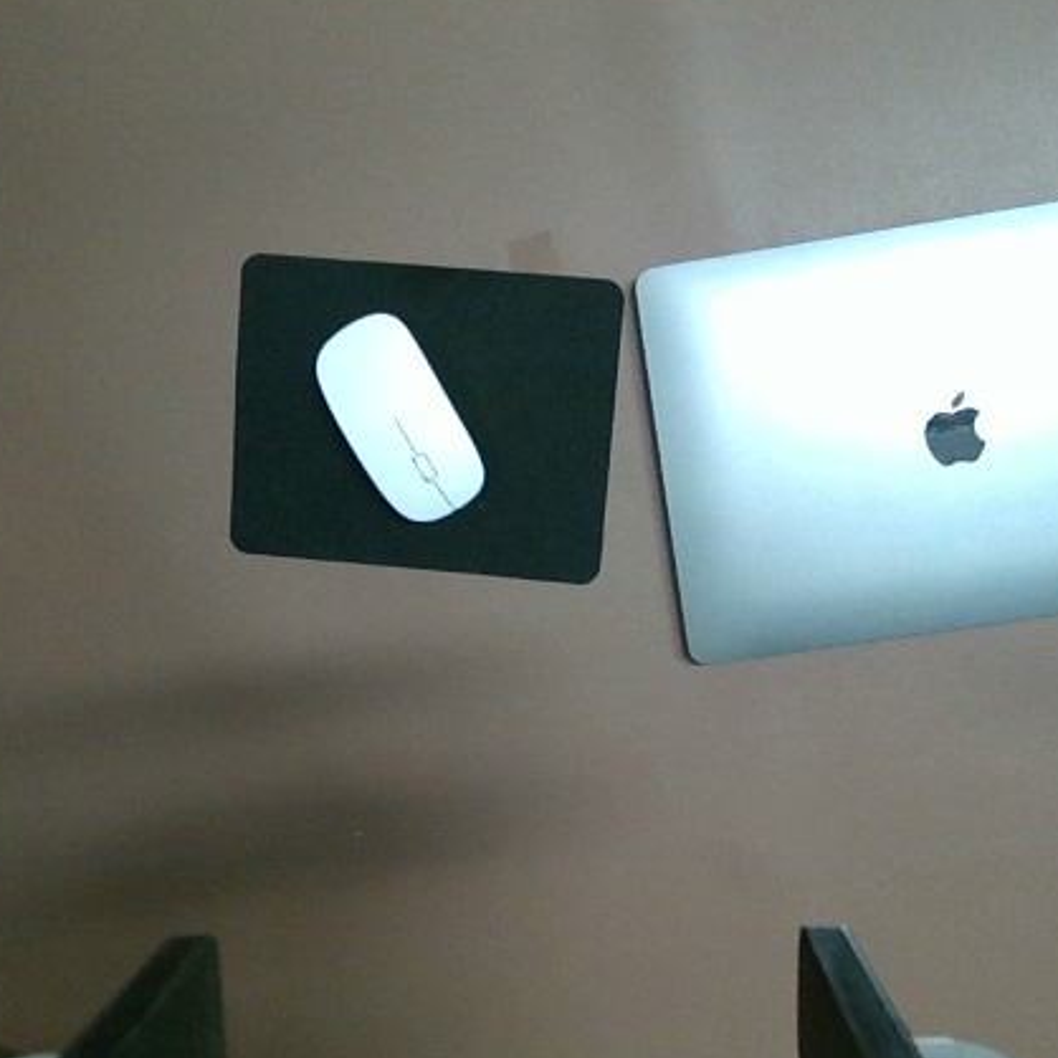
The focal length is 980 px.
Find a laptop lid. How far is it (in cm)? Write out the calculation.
Pixel: (965, 421)
Edges: (931, 224), (988, 623)
Span in pixels = sqrt((988 - 931)**2 + (623 - 224)**2) = 403 px
Actual span ~ 20.9 cm
Depth = focal length * actual span / span in pixels = 980 * 20.9 / 403 = 50.8 cm
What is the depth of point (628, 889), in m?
0.561
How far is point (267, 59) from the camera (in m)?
0.510
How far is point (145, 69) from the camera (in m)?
0.514
